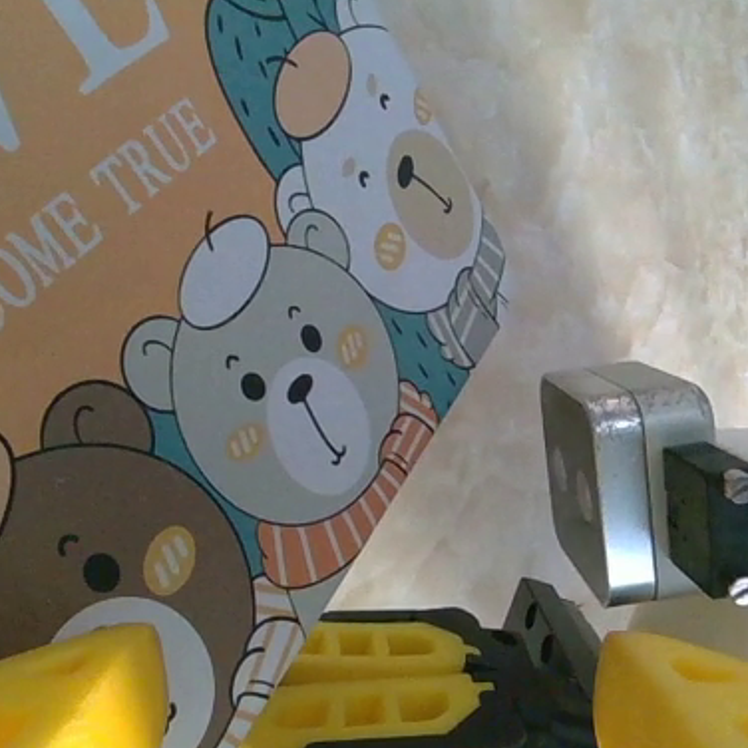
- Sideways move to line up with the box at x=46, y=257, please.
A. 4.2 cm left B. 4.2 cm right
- A
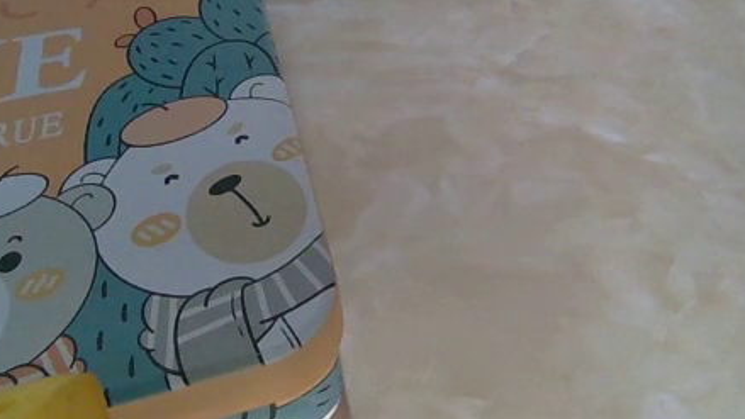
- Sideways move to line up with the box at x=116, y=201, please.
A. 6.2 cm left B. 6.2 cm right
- A
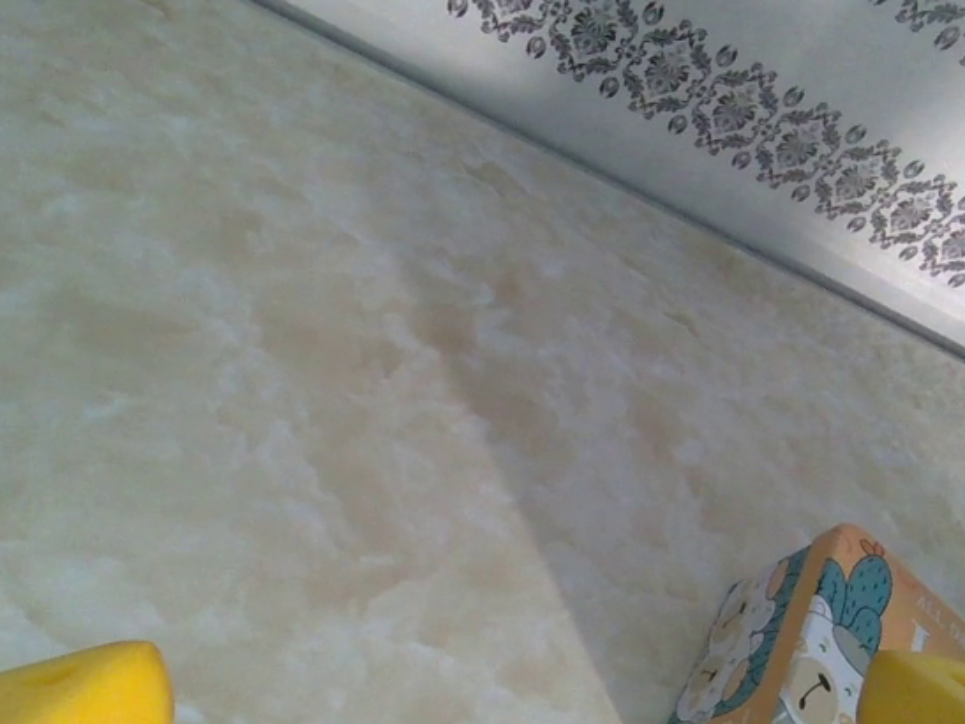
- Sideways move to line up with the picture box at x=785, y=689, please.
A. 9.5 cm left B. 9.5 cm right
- B
